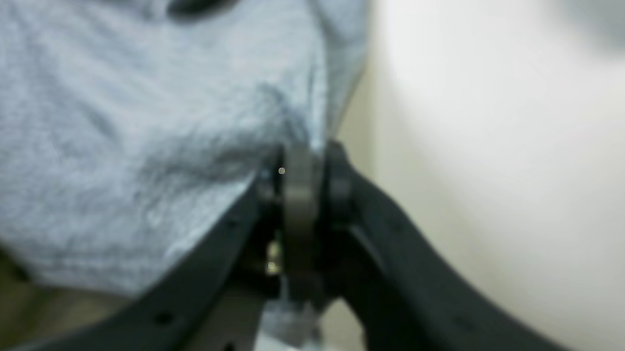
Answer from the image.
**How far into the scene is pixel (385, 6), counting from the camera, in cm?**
17.2 centimetres.

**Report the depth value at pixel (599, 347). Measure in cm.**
14.0 centimetres.

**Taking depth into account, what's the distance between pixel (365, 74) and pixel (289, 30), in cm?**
4.1 centimetres.

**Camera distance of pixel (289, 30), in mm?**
174 millimetres.

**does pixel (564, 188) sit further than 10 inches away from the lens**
No.

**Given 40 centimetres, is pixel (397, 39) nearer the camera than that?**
Yes.

